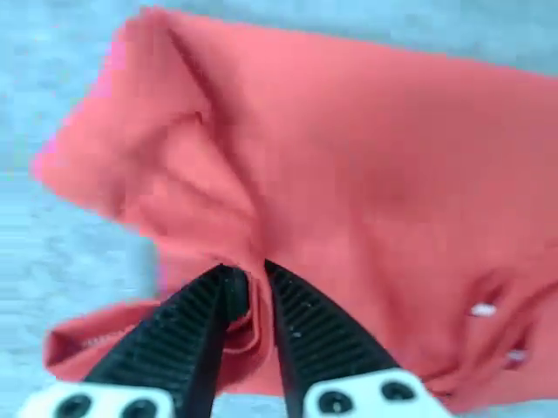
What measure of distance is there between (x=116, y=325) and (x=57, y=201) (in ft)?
0.171

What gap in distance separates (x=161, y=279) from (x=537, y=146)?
0.142 meters

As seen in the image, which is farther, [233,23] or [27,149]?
[27,149]

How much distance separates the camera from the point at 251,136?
129mm

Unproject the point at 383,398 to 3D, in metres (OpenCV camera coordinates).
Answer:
(0.021, 0.035, 0.073)

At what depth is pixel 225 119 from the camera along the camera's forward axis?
0.126 metres

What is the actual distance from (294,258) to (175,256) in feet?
0.143

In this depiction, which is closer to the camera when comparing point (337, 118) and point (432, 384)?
point (337, 118)

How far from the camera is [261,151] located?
5.15 inches

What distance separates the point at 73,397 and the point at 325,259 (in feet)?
0.292

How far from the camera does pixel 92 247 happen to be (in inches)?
5.98

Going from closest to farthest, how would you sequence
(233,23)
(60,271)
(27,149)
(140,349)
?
(140,349) < (233,23) < (27,149) < (60,271)

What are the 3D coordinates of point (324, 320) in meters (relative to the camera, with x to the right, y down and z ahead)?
(0.014, 0.028, 0.097)

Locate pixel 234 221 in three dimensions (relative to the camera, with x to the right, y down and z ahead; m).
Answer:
(-0.012, 0.005, 0.134)

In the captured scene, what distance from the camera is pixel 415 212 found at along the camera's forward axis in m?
0.139

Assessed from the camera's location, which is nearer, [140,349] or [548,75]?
[140,349]

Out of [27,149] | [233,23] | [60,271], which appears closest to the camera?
[233,23]

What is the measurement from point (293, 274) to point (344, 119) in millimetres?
52

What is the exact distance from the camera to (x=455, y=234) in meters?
0.141

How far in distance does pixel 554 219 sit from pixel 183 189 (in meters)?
0.128

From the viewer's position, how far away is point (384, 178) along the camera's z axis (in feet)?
0.444

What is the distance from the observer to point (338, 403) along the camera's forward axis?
74 millimetres

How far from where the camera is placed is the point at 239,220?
0.441ft
